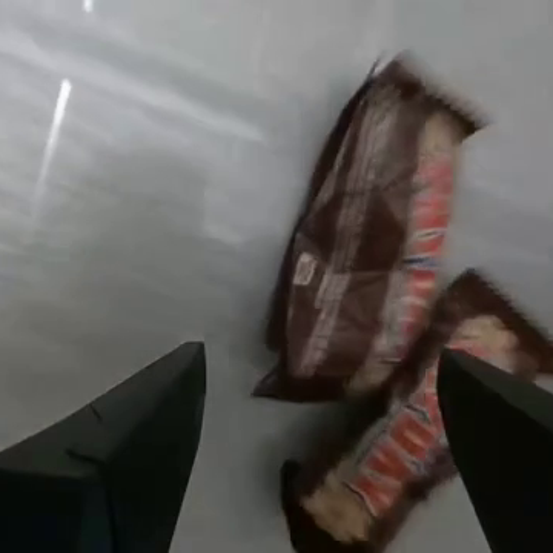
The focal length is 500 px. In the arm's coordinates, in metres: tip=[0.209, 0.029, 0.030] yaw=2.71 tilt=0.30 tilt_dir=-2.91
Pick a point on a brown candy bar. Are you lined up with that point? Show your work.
Brown candy bar: pixel (361, 275)
Going straight down, the gripper lands at: (295, 330)
Error right in the picture ≈ 0.017 m
Error up in the picture ≈ 0.015 m
Picture right, in the arm's axes = (cos(yaw), sin(yaw)) = (cos(2.71), sin(2.71)) = (-0.908, 0.418)
Picture up, in the arm's axes = (-sin(yaw), cos(yaw)) = (-0.418, -0.908)
Move = error right × picture right + error up × picture up = 0.017 × (-0.908, 0.418) + 0.015 × (-0.418, -0.908) = (-0.022, -0.007) m
Target = tip + move = (0.209, 0.029) + (-0.022, -0.007) = (0.187, 0.022) m
Distance to move = √((-0.022)² + (-0.007)²) = 0.023 m
Lined up (within 0.02 m)? 0.023 ≥ 0.02, so no
